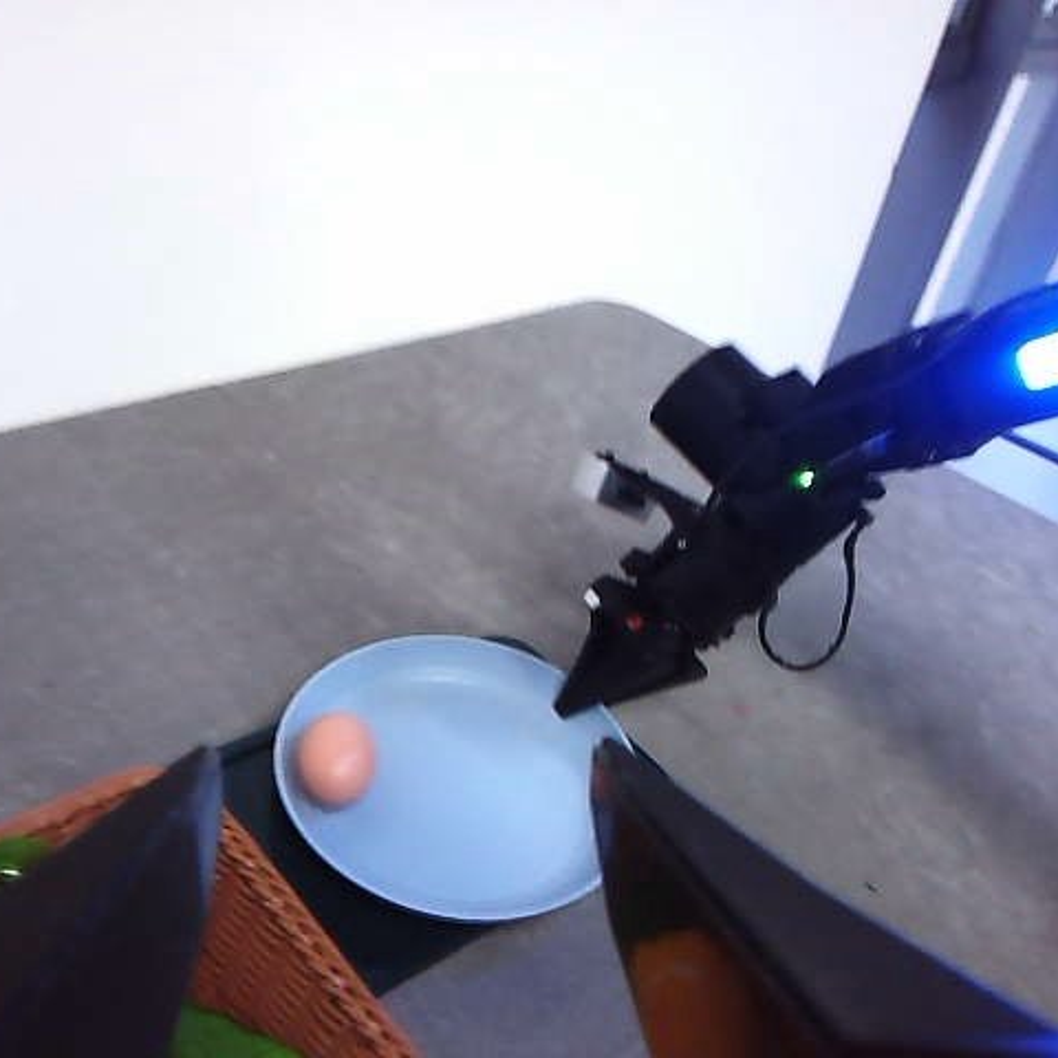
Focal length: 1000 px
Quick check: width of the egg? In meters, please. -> 0.044 m
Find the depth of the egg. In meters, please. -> 0.534 m
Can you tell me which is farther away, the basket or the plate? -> the plate
